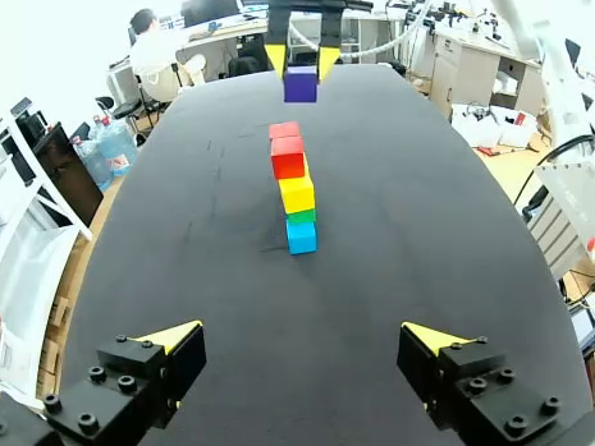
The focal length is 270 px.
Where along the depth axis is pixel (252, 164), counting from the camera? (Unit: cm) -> 43.7 cm
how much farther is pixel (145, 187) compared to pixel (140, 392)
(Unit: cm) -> 37.4 cm
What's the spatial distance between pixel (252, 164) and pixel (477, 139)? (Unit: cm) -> 197.5 cm
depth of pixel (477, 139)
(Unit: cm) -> 166.1 cm
